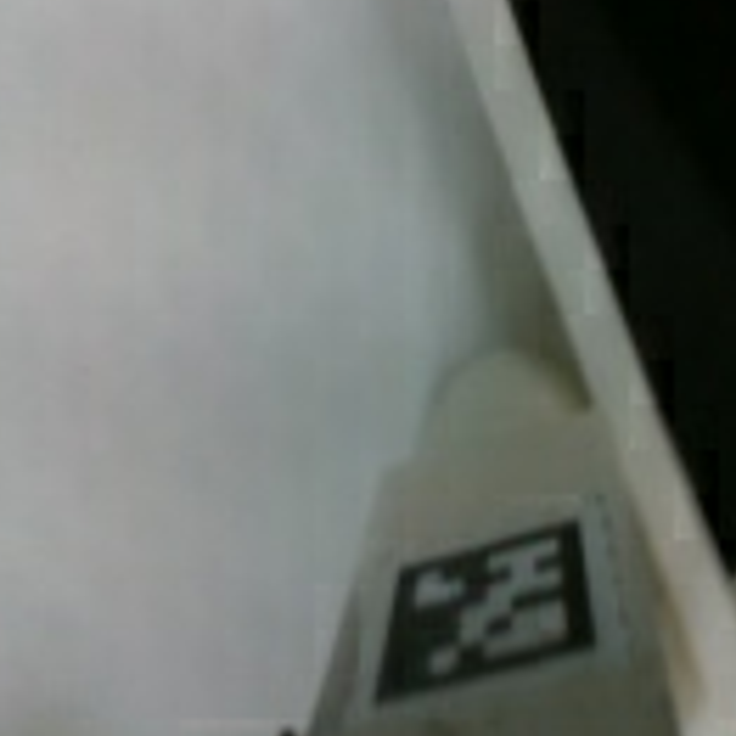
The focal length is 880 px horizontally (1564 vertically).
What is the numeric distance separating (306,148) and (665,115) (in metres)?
0.053

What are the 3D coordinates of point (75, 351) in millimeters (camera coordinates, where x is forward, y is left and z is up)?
(136, 43, 1)

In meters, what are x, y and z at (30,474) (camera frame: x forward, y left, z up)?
(0.141, 0.051, -0.009)

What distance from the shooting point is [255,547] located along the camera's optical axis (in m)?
0.135

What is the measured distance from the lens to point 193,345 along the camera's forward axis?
0.434 ft

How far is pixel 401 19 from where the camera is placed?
0.136m

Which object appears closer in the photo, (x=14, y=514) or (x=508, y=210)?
(x=508, y=210)

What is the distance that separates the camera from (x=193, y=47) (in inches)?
5.00

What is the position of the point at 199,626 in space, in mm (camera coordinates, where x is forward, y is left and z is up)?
(139, 25, -22)

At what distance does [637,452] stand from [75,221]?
3.35 inches

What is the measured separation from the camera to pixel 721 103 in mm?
125

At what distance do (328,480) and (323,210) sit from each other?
0.073ft

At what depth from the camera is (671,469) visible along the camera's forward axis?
13.2 centimetres

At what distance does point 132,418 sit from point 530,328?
0.195 ft

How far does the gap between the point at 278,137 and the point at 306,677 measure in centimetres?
4.6

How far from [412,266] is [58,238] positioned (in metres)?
0.052

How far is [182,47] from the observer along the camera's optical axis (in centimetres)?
12.7

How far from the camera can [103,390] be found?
13.6 cm

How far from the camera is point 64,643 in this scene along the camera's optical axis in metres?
0.144
